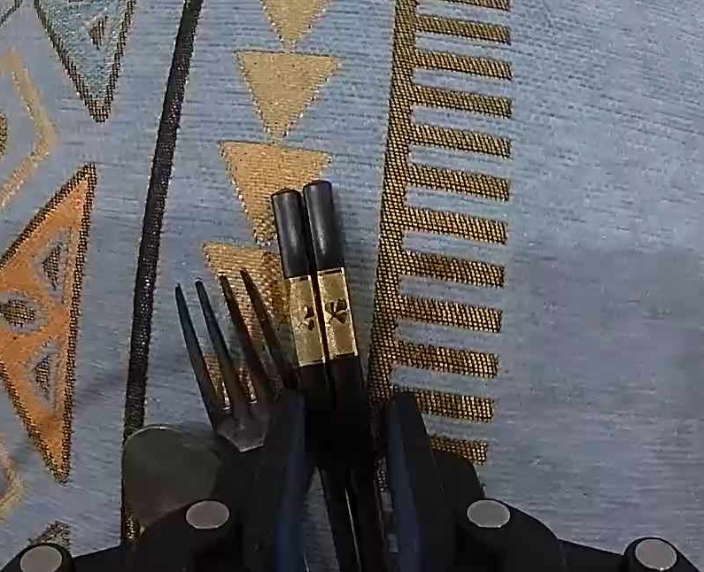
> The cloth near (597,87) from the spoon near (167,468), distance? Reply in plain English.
Roughly 146 mm in a straight line.
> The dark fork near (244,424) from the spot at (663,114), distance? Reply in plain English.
Roughly 137 mm in a straight line.
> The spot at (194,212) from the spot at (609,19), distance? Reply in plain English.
Roughly 127 mm in a straight line.
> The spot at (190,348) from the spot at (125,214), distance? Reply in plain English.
Roughly 40 mm in a straight line.
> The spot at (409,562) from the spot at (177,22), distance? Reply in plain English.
Roughly 145 mm in a straight line.
